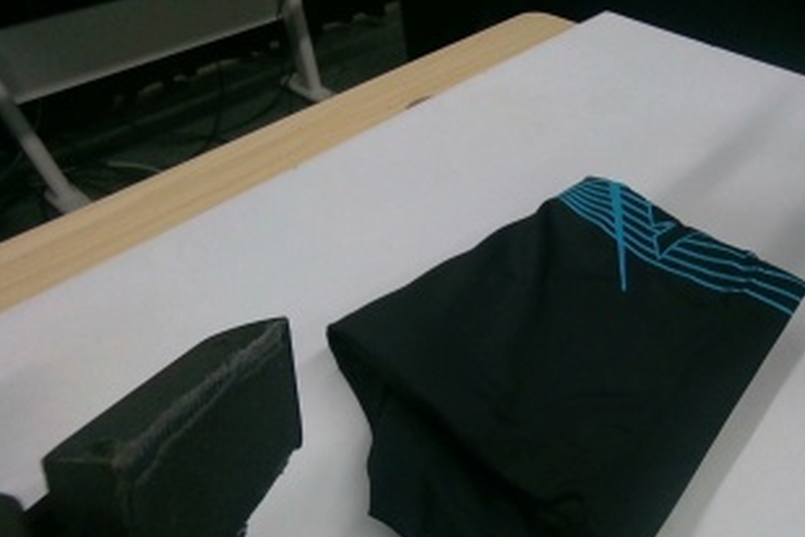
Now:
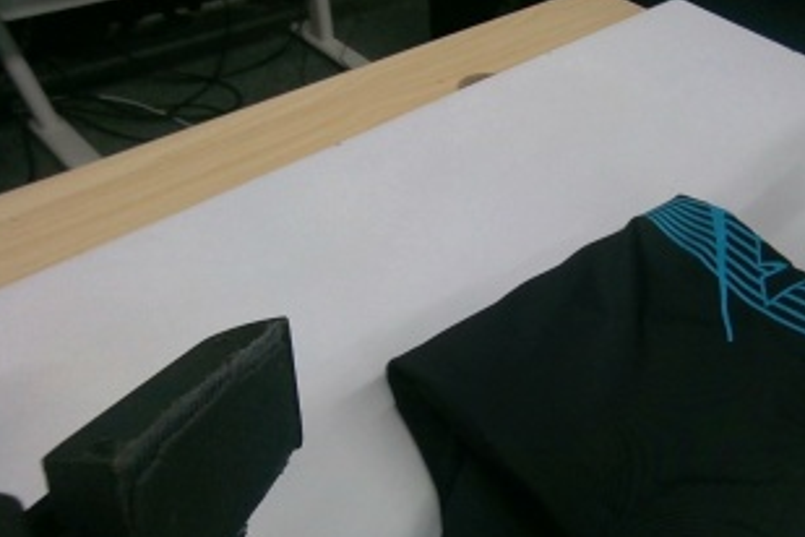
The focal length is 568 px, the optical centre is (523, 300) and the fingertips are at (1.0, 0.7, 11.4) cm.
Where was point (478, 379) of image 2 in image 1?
[398, 333]
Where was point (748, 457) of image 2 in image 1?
[628, 376]
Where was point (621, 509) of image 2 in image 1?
[511, 420]
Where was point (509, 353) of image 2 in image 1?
[426, 312]
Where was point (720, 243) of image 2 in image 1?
[617, 211]
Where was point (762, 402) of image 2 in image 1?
[646, 335]
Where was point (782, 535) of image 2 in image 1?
[649, 430]
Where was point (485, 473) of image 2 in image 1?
[404, 404]
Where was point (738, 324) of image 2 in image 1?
[632, 276]
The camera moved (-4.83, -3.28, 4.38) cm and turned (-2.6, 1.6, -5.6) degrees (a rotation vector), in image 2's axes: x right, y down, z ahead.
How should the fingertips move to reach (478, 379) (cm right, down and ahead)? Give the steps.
Match in image 1: (398, 333)
Lens distortion: small
Without the rotation = (398, 333) rotated by (2.6, -1.6, 5.6) degrees = (380, 294)
Shift in x = 380 − 478 = -98 px
Pixels from centre = 380 − 523 = -143 px
Depth = (focal length × move right − pixels from centre × move ahead) ÷ shift = (568 × (-4.83) − (-143) × 4.38) ÷ (-98) = (-2743.44 − (-626.34)) ÷ (-98) = -2117.1 ÷ (-98) = 21.6 cm
Right of the camera = (x − centre x) × depth ÷ focal length = (478 − 523) × 21.6 ÷ 568 = -1.7 cm
Down from the camera = (y − centre y) × depth ÷ focal length = (379 − 300) × 21.6 ÷ 568 = 3.0 cm
Offset = (right, down, depth) − fingertips = (-1.7, 3.0, 21.6) − (1.0, 0.7, 11.4) = (-2.7, 2.3, 10.2) cm
Is that point where the fingertips would close? no
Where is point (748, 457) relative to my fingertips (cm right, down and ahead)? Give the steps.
Match in image 1: (628, 376)
Lens distortion: small
Without the rotation = (628, 376) rotated by (2.6, -1.6, 5.6) degrees = (605, 359)
Shift in x = 605 − 748 = -143 px
Pixels from centre = 605 − 523 = 82 px
Depth = (focal length × move right − pixels from centre × move ahead) ÷ shift = (568 × (-4.83) − 82 × 4.38) ÷ (-143) = (-2743.44 − 359.16) ÷ (-143) = -3102.6 ÷ (-143) = 21.7 cm
Right of the camera = (x − centre x) × depth ÷ focal length = (748 − 523) × 21.7 ÷ 568 = 8.6 cm
Down from the camera = (y − centre y) × depth ÷ focal length = (457 − 300) × 21.7 ÷ 568 = 6.0 cm
Offset = (right, down, depth) − fingertips = (8.6, 6.0, 21.7) − (1.0, 0.7, 11.4) = (7.6, 5.3, 10.3) cm
Is that point where the fingertips would close? no
